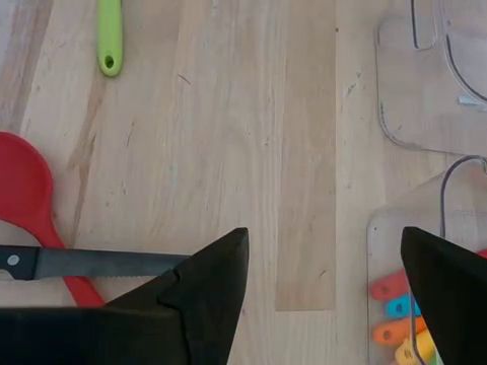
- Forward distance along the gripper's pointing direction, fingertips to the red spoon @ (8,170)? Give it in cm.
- ~10 cm
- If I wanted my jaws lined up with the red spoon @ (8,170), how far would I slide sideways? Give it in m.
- 0.19 m left
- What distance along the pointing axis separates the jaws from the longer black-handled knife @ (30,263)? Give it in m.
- ~0.07 m
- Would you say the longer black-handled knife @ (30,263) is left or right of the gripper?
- left
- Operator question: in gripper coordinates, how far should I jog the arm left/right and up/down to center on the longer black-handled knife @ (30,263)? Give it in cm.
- 17 cm left; 6 cm down
